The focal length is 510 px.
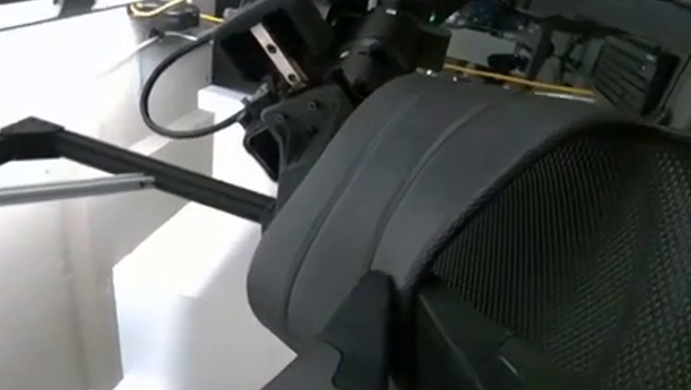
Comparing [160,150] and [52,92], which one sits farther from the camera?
[160,150]

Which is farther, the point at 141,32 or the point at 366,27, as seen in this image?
the point at 141,32

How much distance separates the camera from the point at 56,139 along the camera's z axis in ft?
2.573

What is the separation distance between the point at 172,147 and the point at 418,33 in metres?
3.578

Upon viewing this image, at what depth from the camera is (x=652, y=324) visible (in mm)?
104

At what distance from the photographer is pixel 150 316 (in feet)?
11.592

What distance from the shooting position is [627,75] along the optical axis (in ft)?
3.512

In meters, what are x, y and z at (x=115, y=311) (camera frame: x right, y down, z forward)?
(-1.631, 0.831, 3.647)

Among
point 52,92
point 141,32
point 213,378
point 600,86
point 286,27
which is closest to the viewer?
point 286,27

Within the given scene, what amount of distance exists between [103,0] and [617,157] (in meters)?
1.755

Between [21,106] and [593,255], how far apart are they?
2.857 meters

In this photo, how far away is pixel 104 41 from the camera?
2840 mm

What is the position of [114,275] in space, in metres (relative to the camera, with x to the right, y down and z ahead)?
(-1.585, 0.553, 3.527)

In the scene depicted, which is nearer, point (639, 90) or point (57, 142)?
point (57, 142)

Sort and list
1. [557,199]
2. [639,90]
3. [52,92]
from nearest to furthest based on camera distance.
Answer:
[557,199], [639,90], [52,92]

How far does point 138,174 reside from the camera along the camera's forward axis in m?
0.768

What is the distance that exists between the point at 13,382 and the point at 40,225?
1.070 m

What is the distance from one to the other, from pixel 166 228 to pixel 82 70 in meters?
1.431

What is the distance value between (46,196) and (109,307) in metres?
3.304

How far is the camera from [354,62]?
11.50 inches

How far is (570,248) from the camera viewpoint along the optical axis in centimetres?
11.7

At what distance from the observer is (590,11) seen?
1.802 ft

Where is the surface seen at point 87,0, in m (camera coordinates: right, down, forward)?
(-0.747, -0.562, 1.499)
